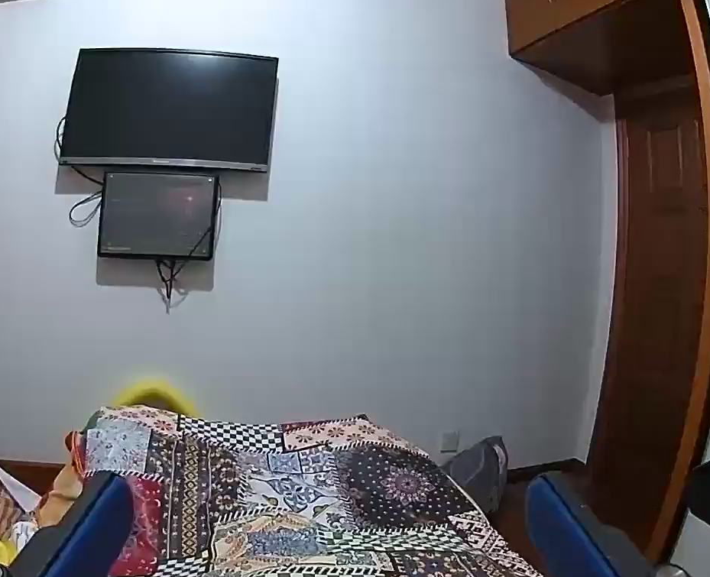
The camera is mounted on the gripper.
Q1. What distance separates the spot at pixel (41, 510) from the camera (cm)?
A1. 65.0 cm

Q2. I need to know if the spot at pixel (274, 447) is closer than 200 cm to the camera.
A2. Yes

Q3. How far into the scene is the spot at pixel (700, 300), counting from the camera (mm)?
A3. 1585 mm

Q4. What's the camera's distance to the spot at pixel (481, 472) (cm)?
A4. 166.2 cm

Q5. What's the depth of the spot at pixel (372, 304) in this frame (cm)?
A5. 178.2 cm

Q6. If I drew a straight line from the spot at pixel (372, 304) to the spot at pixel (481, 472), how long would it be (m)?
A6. 0.778 m

